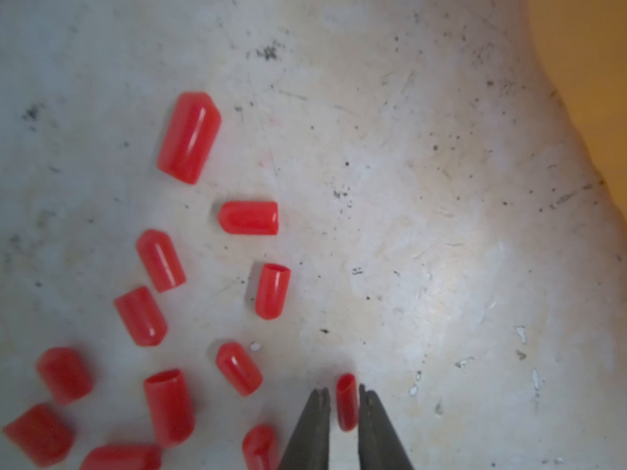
The spot at x=208, y=143 is how far from the spot at x=199, y=448?
[A] 10.3 cm
[B] 6.6 cm
[A]
Depth of the spot at x=199, y=448 from the viewer?
[A] 9.9 cm
[B] 17.6 cm
[A]
Compute the depth of the spot at x=38, y=408 in camera coordinates.
[A] 15.3 cm
[B] 38.9 cm
[C] 24.4 cm
[D] 9.6 cm
[D]
What's the depth to the spot at x=465, y=59?
[A] 17.1 cm
[B] 8.4 cm
[B]
What's the depth to the spot at x=454, y=183?
[A] 8.9 cm
[B] 13.7 cm
[C] 20.9 cm
[D] 32.1 cm
[A]
What's the length of the vector from the spot at x=313, y=405 to the spot at x=38, y=408?
[A] 9.6 cm
[B] 17.9 cm
[A]
depth from camera for the spot at x=313, y=405
[A] 12.7 cm
[B] 5.4 cm
[C] 8.3 cm
[C]
